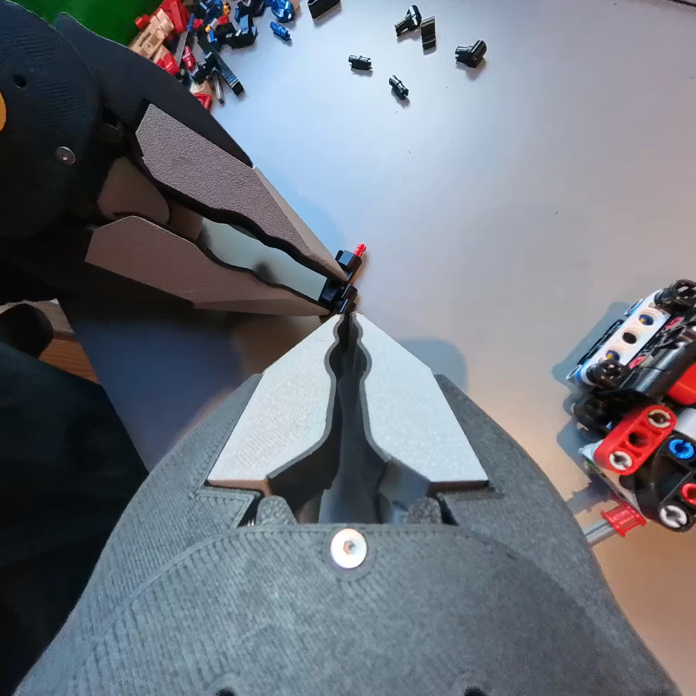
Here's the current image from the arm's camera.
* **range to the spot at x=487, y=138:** 15 centimetres.
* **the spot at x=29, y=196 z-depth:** 10 centimetres.
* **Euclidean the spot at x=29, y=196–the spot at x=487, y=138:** 20 centimetres.
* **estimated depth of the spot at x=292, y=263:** 18 centimetres.
